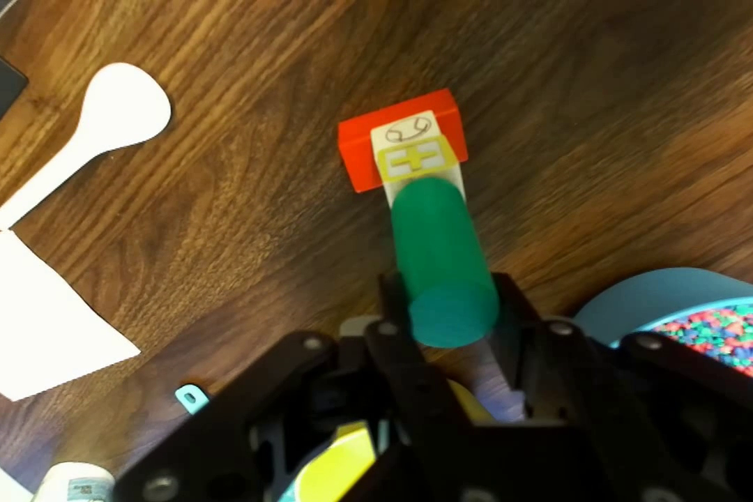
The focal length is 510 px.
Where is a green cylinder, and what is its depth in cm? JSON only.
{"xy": [443, 267], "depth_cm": 15.5}
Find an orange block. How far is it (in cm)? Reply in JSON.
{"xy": [353, 133], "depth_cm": 25.5}
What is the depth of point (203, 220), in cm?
30.7
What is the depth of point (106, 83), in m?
0.248
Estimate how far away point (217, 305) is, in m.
0.350
